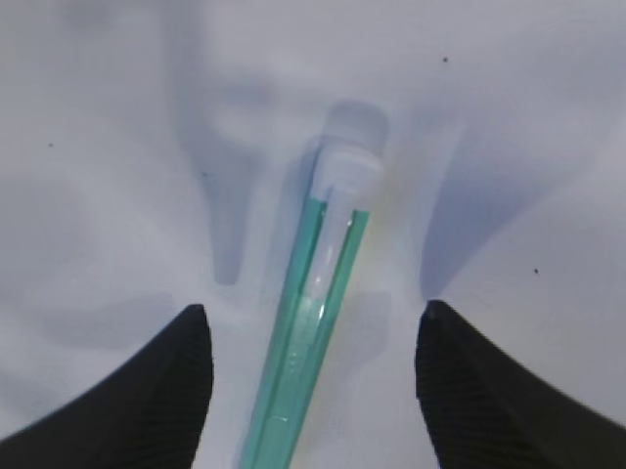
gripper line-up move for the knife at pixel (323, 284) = 0.1 inches right, 0.4 inches up.
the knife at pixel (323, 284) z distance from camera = 4.5 inches.
